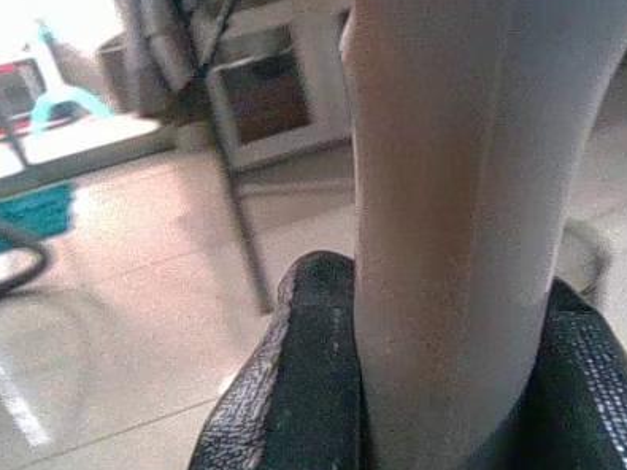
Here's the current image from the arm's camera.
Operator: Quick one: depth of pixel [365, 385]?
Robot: roughly 6.7 centimetres
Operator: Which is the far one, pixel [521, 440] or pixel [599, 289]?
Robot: pixel [599, 289]
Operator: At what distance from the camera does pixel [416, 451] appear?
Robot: roughly 6.7 centimetres
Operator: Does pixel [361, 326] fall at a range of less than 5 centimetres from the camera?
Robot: no
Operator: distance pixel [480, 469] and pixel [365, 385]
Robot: roughly 1.6 centimetres
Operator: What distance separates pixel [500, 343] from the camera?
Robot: roughly 5.9 centimetres
